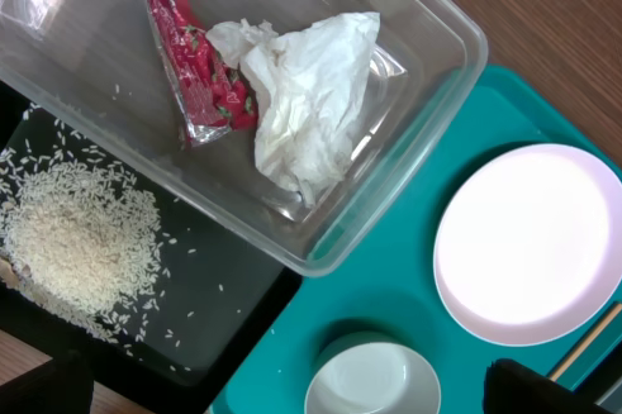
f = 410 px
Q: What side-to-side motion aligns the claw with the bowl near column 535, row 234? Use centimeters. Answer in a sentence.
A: Compared with the fingertips, the bowl near column 535, row 234 sits off to the side by 22.9 cm right.
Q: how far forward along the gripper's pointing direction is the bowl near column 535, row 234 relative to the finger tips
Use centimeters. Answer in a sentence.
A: The along-axis distance from the fingertips to the bowl near column 535, row 234 works out to 27.1 cm.
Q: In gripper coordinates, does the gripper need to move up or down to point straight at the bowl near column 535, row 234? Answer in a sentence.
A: In the gripper's frame, pointing straight at the bowl near column 535, row 234 requires the gripper to move down.
